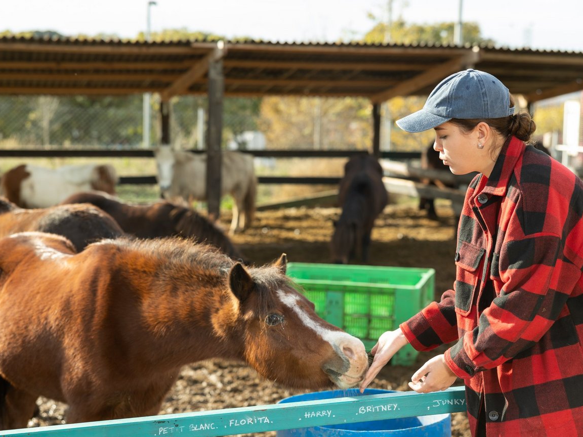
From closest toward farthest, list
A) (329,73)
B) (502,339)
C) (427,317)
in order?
(502,339)
(427,317)
(329,73)

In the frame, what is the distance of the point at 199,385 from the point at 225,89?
8678mm

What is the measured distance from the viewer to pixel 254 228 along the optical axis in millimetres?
12159

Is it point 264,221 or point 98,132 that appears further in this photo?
point 98,132

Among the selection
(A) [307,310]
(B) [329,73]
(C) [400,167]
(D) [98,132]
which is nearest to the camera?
(A) [307,310]

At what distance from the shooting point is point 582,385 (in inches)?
68.7

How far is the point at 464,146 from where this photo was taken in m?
1.86

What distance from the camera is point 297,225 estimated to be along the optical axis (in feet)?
40.8

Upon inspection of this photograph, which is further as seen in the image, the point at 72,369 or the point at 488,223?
the point at 72,369

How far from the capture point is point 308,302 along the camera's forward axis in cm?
263

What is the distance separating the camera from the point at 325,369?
2.40 meters

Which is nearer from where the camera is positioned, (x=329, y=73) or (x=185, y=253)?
(x=185, y=253)

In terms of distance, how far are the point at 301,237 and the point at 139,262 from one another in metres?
8.16

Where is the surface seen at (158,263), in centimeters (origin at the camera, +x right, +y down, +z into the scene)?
(-65, 22, 290)

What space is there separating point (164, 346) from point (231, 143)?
64.6ft

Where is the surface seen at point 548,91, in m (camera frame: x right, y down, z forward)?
(5.46, -2.70, 12.83)

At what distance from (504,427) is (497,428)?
0.03m

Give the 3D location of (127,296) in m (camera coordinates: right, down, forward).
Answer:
(-0.79, 0.37, 2.85)

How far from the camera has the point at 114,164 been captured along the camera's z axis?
62.0 feet

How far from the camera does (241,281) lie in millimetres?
2512

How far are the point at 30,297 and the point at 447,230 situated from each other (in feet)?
33.1

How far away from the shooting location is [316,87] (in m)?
12.3

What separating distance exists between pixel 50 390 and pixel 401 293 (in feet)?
10.3
